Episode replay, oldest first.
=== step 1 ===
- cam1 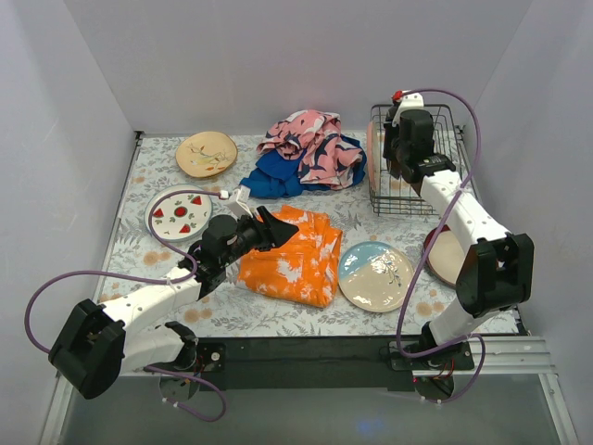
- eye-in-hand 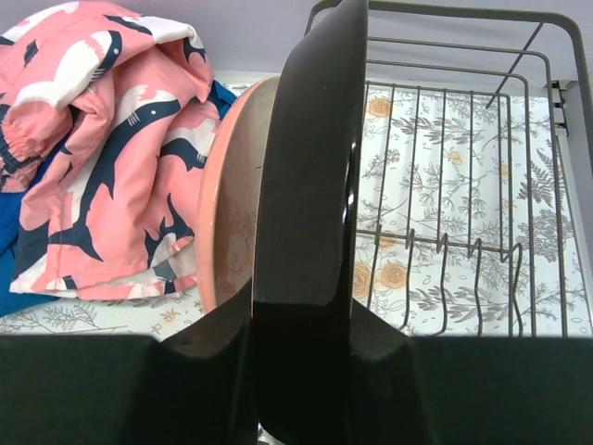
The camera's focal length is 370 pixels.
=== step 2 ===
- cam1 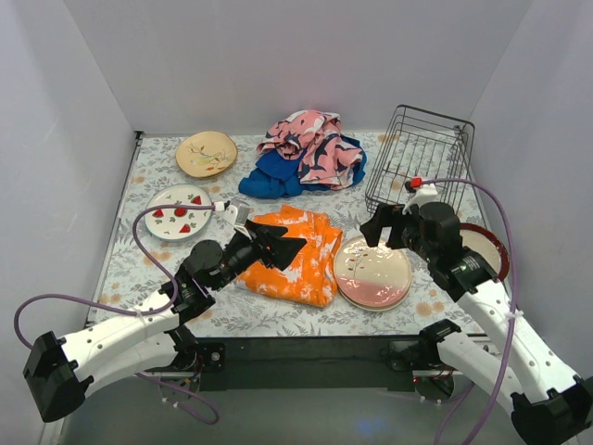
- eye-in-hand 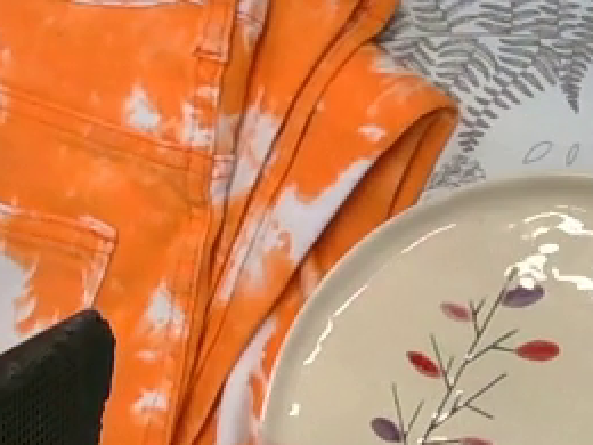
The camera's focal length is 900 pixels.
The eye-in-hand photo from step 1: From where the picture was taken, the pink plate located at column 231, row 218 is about 7.9 inches away.
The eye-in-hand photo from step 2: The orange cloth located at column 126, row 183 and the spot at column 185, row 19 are 2.7 inches apart.
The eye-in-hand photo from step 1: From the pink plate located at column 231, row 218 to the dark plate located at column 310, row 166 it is 4.8 inches.
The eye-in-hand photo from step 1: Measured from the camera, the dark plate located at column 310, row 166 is 3.4 inches away.
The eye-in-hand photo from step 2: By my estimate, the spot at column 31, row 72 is 15.6 inches from the camera.
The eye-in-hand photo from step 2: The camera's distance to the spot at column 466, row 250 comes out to 12.5 inches.
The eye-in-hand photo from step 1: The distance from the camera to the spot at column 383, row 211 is 15.7 inches.
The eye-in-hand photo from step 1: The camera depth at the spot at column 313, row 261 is 3.3 inches.
